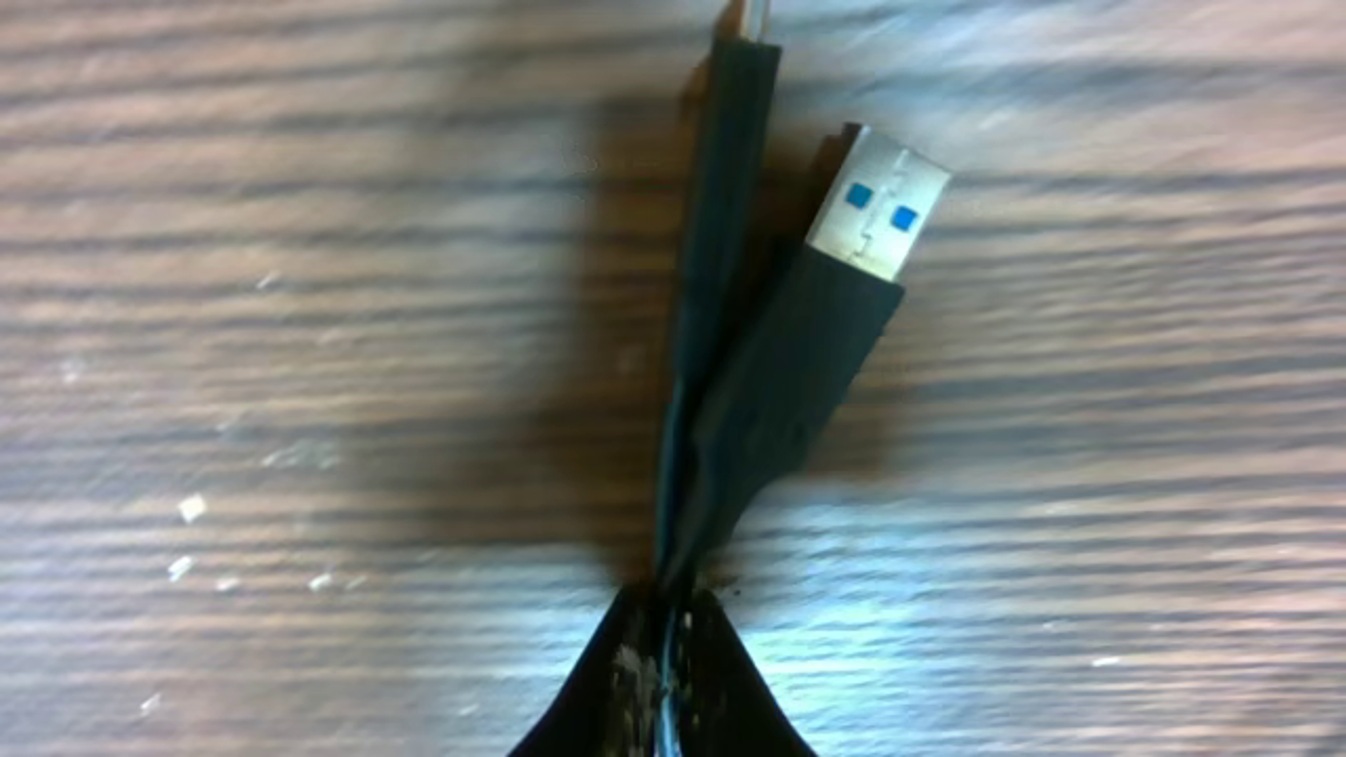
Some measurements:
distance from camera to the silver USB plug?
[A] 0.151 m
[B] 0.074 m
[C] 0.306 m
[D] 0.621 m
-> B
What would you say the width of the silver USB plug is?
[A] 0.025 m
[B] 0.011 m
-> B
